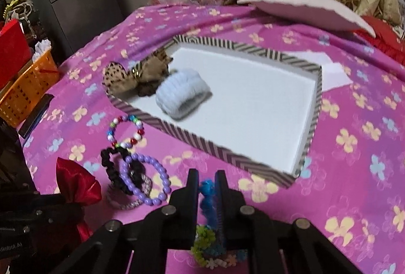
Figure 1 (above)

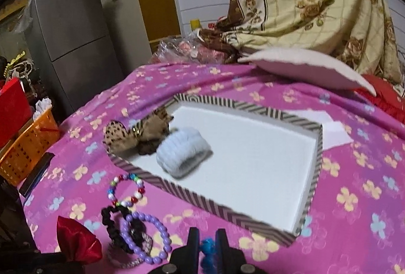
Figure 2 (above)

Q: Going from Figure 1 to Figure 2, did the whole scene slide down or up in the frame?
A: down
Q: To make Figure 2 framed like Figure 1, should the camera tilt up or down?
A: down
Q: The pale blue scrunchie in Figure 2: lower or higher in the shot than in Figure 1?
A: lower
